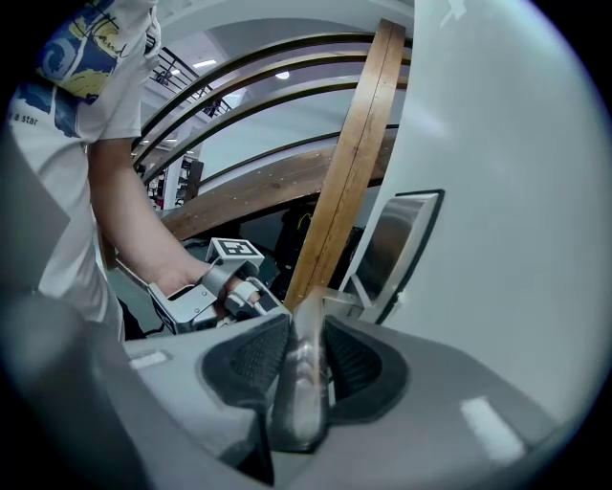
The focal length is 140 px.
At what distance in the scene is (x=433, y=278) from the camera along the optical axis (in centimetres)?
6.9

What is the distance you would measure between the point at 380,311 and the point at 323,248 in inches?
16.48

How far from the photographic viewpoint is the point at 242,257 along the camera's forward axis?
0.182 meters

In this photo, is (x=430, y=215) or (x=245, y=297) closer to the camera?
(x=430, y=215)

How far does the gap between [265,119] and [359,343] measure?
7.387 ft

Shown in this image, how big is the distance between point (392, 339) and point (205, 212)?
857mm

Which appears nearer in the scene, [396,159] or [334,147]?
[396,159]

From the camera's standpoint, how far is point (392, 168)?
16.6 cm

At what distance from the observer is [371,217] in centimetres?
19.8

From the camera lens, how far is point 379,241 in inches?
5.22

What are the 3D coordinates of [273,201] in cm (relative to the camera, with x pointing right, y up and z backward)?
(-15.0, 19.0, -62.3)

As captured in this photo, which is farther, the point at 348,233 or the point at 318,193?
the point at 318,193

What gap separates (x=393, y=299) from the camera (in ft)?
0.320

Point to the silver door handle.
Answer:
(297,383)

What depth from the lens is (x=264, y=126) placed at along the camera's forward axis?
1503 millimetres

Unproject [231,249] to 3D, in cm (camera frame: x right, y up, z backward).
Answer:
(-10.7, -0.8, -19.1)

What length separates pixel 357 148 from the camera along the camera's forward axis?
42.7 centimetres

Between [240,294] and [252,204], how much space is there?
0.564 m
